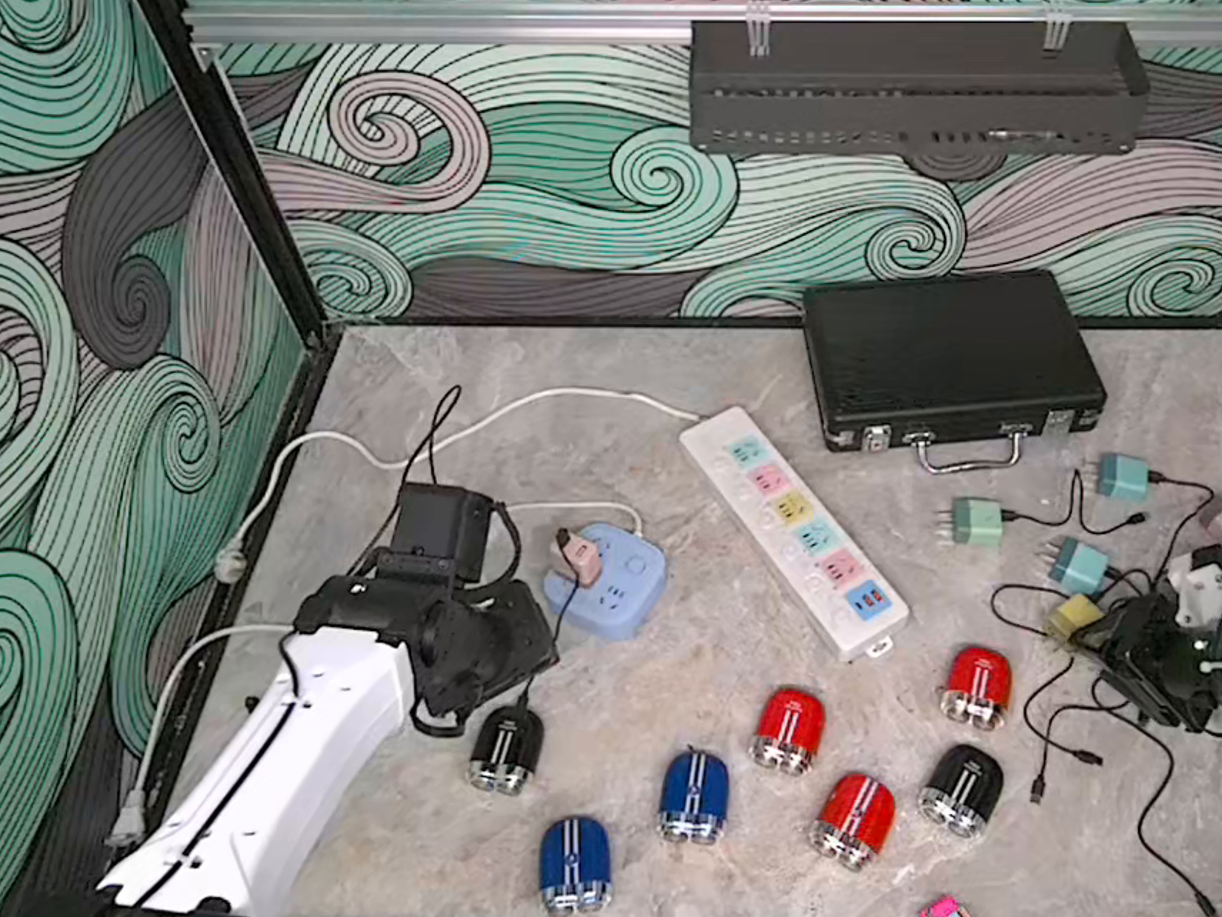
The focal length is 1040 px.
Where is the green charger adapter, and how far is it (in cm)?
(977, 523), 103.4 cm
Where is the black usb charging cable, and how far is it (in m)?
(1077, 514), 1.056 m
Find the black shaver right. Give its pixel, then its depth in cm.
(962, 790), 84.7 cm
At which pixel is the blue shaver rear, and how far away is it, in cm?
(694, 783), 85.6 cm
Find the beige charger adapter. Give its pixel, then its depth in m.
(578, 559), 0.942 m
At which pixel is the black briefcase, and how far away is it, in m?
(964, 394), 1.079 m
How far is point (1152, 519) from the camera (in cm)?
106.3
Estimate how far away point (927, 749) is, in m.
0.90
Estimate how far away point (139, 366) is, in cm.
94.7
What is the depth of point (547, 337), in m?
1.23
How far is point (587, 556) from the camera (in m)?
0.95
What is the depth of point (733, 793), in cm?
87.9
